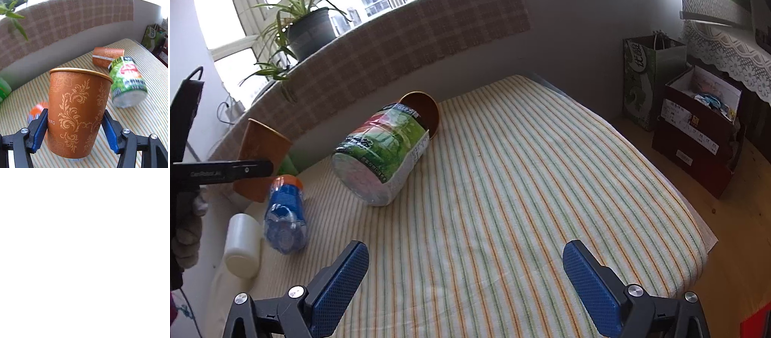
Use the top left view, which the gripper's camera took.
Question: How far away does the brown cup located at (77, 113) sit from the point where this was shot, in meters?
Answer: 0.081 metres

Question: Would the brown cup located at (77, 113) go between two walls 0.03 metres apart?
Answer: no

